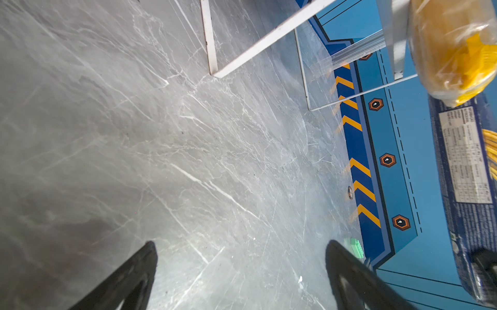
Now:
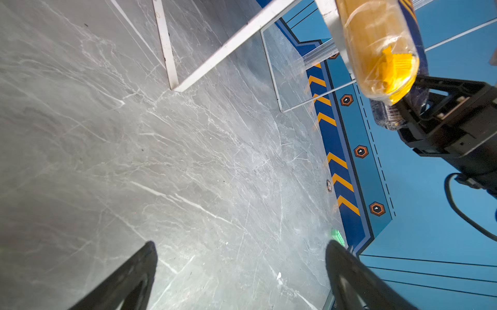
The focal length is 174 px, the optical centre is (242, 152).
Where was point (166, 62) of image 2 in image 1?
[207, 46]
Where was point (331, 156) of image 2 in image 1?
[354, 162]
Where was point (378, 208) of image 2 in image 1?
[402, 222]
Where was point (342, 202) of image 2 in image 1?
[362, 212]
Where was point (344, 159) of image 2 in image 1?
[367, 166]
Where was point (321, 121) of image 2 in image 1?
[346, 124]
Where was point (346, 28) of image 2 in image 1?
[418, 14]
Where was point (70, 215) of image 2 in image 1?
[115, 190]
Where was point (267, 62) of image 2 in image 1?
[298, 58]
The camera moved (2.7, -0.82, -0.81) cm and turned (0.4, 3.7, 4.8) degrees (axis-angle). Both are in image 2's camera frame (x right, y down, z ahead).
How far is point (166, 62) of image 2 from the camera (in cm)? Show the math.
Match in image 1: (207, 46)
Lens distortion: small, but non-square pixels can throw off triangulation
Depth ≈ 19.8 cm
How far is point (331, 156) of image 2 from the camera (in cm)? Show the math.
Match in image 1: (354, 162)
Lens distortion: small
Corrected for the turn = (354, 162) rotated by (-0.4, -3.7, -4.8) degrees = (339, 154)
Shift in x = 339 − 331 = 8 px, too small to triangulate
Depth ≈ 71.4 cm
